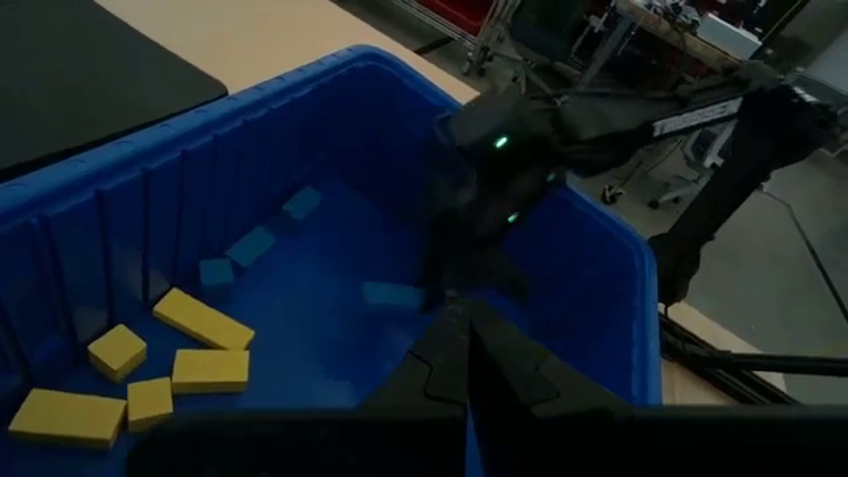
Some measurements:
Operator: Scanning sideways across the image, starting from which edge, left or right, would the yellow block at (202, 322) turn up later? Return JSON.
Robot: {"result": "right"}
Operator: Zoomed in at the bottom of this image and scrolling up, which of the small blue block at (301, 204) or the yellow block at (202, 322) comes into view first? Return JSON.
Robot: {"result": "the yellow block"}
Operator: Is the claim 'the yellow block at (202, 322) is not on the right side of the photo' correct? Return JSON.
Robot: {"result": "yes"}
